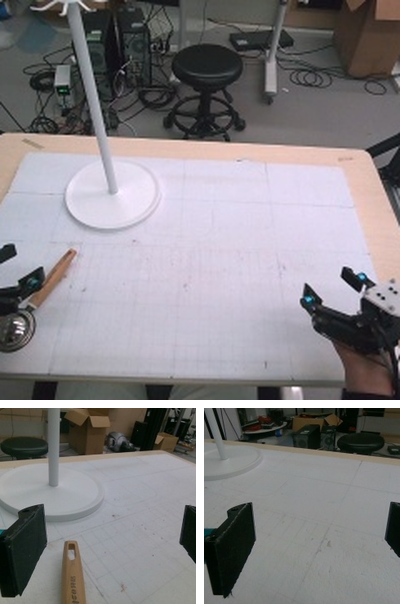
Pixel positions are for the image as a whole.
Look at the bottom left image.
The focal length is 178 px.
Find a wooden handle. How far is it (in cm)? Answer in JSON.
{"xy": [73, 579], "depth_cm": 17.9}
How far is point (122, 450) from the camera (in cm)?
257.4
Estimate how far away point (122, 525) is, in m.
0.302
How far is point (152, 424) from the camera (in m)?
1.407
